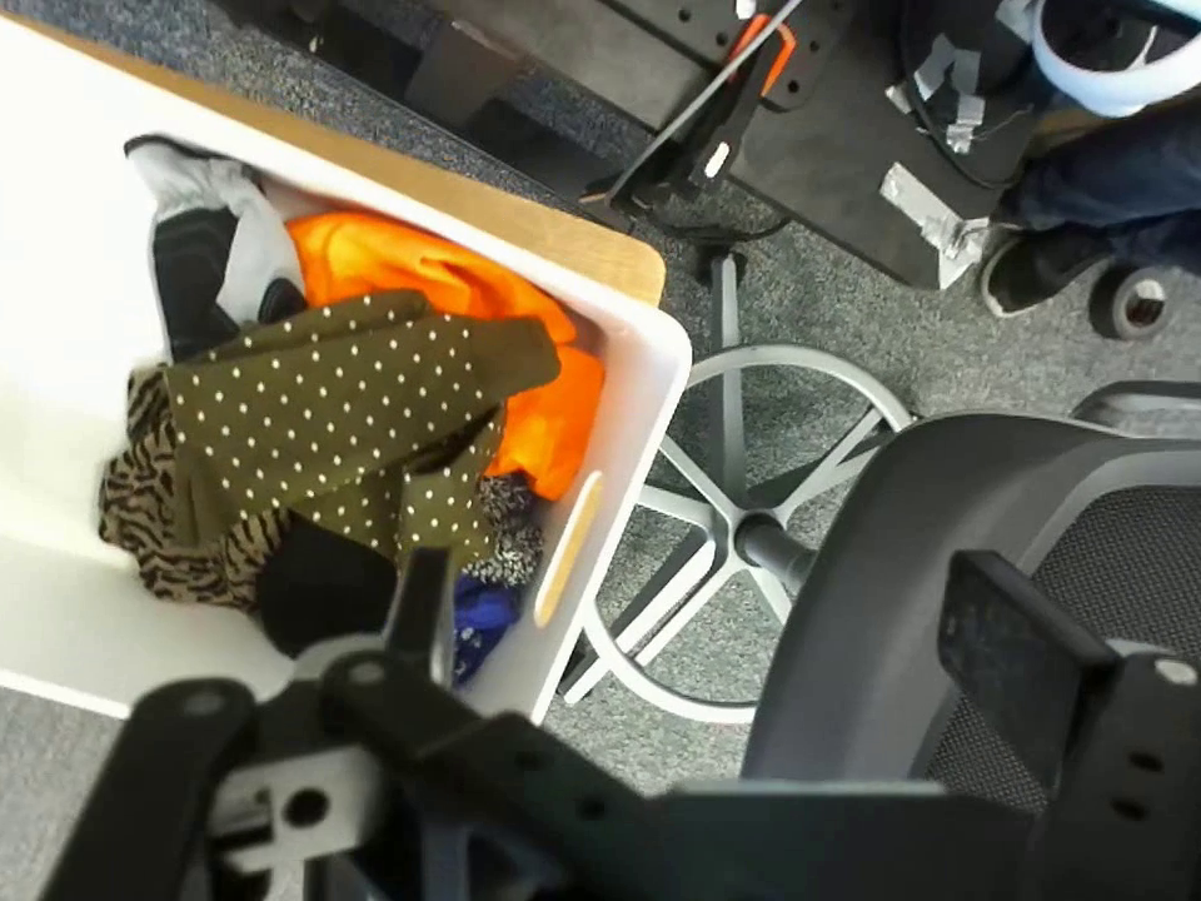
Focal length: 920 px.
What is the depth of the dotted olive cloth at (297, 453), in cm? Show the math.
Physical span ≈ 23.8 cm
Edge pixels: (102, 492), (501, 413)
Span in the image = √((501 − 102)² + (492 − 413)²) = 407 px
Distance from the camera = focal length × physical span ÷ span in the image = 920 × 23.8 ÷ 407 = 53.8 cm
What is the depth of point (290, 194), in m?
0.54
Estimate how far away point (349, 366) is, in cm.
50.9
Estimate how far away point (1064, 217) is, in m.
1.25
